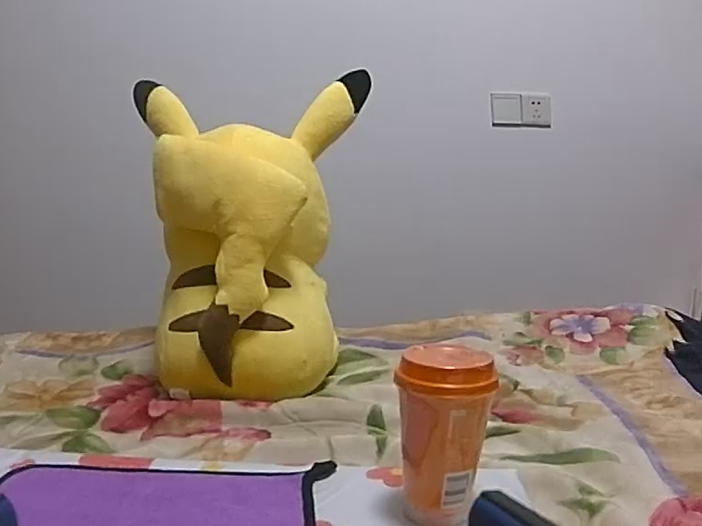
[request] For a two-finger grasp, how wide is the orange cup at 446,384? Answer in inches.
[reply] Width-wise, the orange cup at 446,384 comes in at 2.6 inches.
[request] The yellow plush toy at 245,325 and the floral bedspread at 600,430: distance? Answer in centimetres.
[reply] The floral bedspread at 600,430 lies at a distance from the yellow plush toy at 245,325 of about 45.3 centimetres.
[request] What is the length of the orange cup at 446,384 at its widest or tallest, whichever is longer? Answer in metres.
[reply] Tip to tip, the orange cup at 446,384 measures about 0.148 metres.
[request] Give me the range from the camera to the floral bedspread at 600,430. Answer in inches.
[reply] The range from the camera to the floral bedspread at 600,430 is 28.2 inches.
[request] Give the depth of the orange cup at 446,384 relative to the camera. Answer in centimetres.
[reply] The z-distance from the camera to the orange cup at 446,384 is 49.7 centimetres.
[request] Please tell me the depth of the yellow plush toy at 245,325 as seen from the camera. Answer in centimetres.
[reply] From the viewpoint of this photo, the yellow plush toy at 245,325 is 85.6 centimetres away.
